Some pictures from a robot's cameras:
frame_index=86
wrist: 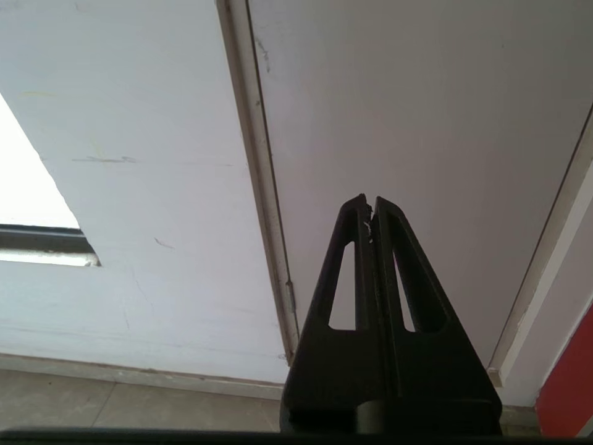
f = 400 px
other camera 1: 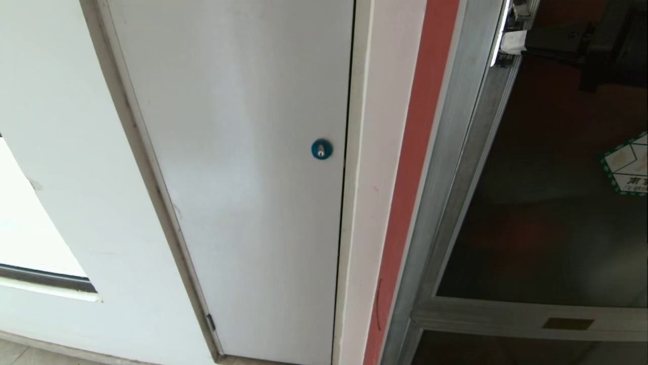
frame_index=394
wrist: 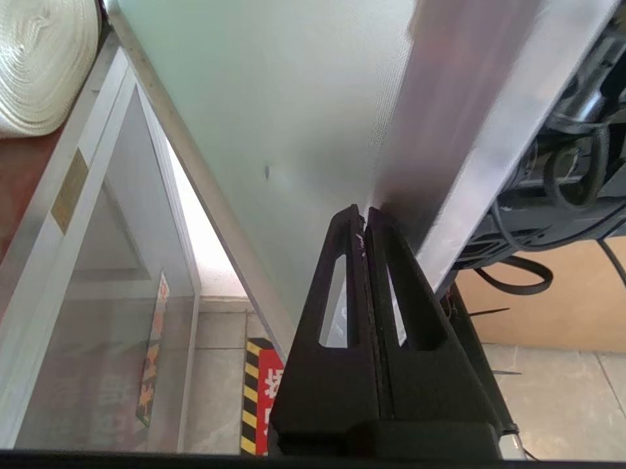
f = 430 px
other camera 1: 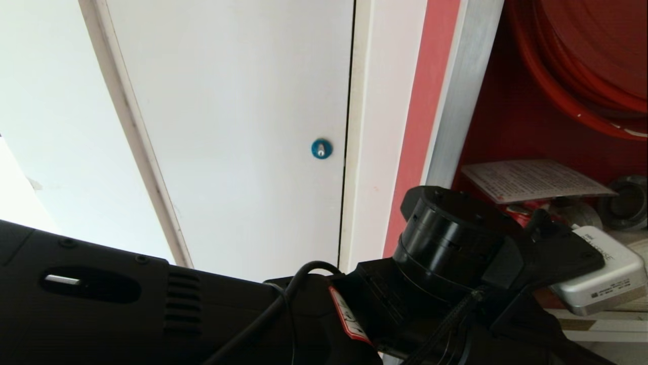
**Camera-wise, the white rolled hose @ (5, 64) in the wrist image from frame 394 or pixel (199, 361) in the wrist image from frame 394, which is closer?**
That would be the white rolled hose @ (5, 64) in the wrist image from frame 394.

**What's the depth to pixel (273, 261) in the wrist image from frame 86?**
The depth is 34.9 inches.

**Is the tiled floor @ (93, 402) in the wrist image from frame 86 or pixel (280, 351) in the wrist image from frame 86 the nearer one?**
Pixel (280, 351) in the wrist image from frame 86 is nearer.

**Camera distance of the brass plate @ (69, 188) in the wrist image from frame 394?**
Around 17.6 inches.

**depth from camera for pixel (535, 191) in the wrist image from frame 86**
It's about 26.0 inches away.

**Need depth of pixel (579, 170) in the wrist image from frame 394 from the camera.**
11.1 inches, roughly.

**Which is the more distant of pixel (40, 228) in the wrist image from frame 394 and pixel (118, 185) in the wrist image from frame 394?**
Probably pixel (118, 185) in the wrist image from frame 394.

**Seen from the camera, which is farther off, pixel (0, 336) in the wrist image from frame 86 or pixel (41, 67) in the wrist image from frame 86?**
Pixel (0, 336) in the wrist image from frame 86 is further away.

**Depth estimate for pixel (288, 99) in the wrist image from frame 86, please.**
Looks like 26.0 inches.

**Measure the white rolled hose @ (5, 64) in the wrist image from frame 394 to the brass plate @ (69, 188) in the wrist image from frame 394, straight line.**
4.8 inches

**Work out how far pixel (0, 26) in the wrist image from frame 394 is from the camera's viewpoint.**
Its depth is about 14.8 inches.

